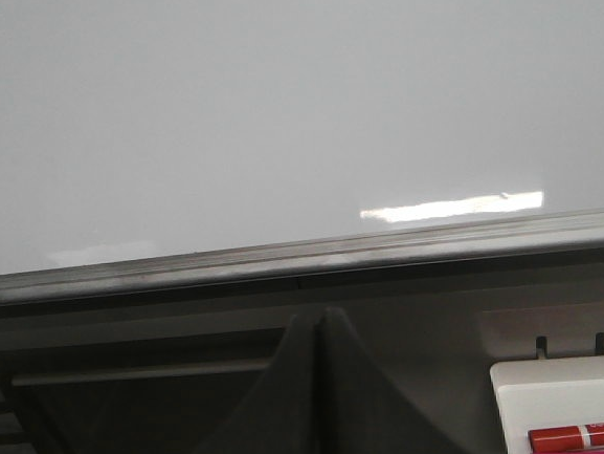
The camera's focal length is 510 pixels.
- Which object lies further away from the lens, point (259, 372) or point (360, 231)?
[a] point (259, 372) [b] point (360, 231)
- a
- what depth is the white tray at pixel (577, 405) at
[a] 35.1 cm [b] 21.2 cm
- a
- From the camera, how far is the red marker at pixel (588, 434)?
[a] 19.4 cm [b] 33.2 cm
- b
